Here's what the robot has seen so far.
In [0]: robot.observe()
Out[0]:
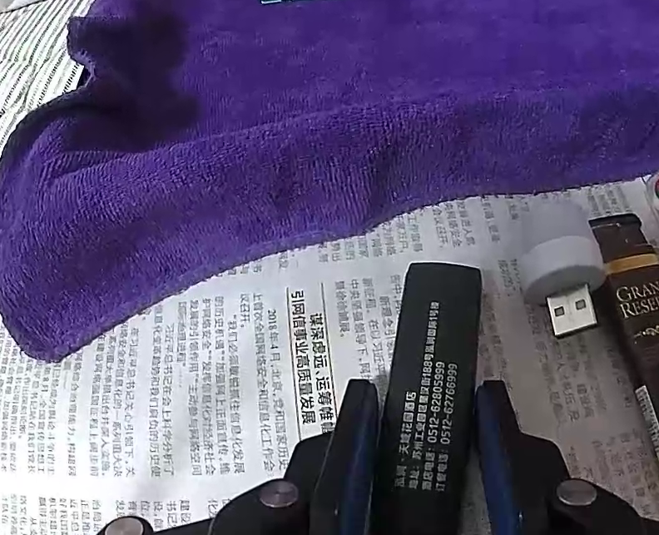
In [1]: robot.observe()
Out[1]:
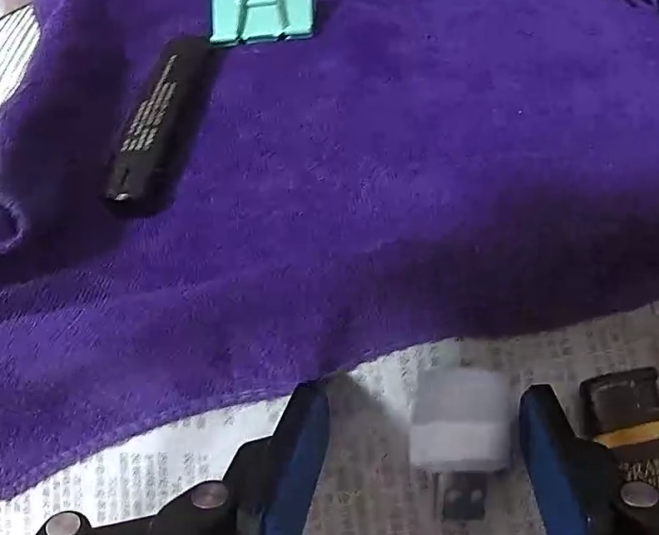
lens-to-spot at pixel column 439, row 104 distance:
165 mm
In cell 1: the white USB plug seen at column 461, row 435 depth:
107 mm
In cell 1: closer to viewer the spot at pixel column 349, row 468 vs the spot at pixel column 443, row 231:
The spot at pixel column 349, row 468
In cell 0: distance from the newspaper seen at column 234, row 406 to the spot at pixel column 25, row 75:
238 mm
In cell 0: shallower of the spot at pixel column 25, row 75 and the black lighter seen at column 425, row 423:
The black lighter seen at column 425, row 423
